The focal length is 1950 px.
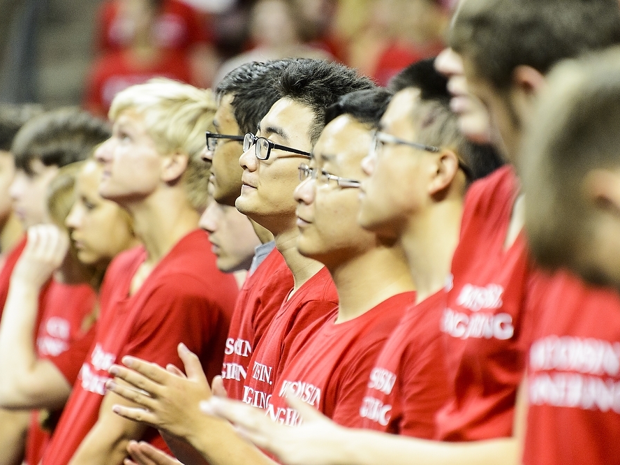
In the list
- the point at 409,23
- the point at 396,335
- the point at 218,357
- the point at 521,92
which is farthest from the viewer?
the point at 409,23

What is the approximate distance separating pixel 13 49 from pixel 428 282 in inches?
532

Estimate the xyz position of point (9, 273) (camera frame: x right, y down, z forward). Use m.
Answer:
(-1.53, 0.21, 9.90)

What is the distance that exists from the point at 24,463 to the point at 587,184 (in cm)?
729

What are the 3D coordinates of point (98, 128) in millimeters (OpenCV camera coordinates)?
(-1060, -522, 9749)

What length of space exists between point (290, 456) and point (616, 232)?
1.15 m

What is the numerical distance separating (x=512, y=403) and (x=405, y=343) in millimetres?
644

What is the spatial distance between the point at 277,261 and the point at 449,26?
280 centimetres

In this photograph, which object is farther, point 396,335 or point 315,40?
point 315,40

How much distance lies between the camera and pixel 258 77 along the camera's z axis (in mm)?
6609

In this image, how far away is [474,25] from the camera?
3.58 metres

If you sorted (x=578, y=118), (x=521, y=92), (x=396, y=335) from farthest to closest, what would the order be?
(x=396, y=335) → (x=521, y=92) → (x=578, y=118)

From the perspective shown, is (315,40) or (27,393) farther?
(315,40)

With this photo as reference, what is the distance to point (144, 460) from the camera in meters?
5.52

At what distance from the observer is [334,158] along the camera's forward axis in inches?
201

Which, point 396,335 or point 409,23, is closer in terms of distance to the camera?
point 396,335

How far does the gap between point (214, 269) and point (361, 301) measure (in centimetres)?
198

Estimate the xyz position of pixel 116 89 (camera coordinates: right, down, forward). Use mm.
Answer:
(-1587, -1169, 15952)

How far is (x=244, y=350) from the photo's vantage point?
6.25 meters

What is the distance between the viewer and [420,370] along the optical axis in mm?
4102

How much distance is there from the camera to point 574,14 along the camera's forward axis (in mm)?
3440

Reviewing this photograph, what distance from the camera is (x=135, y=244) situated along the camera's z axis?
8796 millimetres

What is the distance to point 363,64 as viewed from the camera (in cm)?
1556
